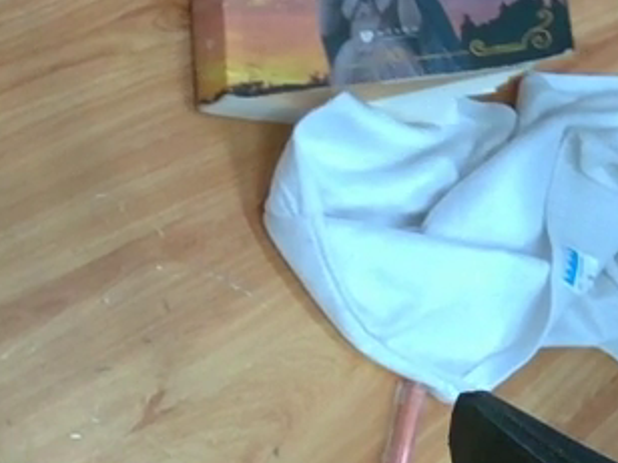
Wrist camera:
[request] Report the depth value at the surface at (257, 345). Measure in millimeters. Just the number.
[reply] 404
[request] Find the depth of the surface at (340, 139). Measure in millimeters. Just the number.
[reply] 415
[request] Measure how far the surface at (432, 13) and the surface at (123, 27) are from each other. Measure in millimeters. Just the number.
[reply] 137
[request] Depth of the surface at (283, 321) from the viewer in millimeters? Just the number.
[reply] 414
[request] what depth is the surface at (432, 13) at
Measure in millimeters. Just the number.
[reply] 393
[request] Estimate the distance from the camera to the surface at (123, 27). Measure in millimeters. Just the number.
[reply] 391
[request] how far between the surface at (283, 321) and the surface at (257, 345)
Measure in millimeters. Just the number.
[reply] 19
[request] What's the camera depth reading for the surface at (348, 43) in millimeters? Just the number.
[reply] 391
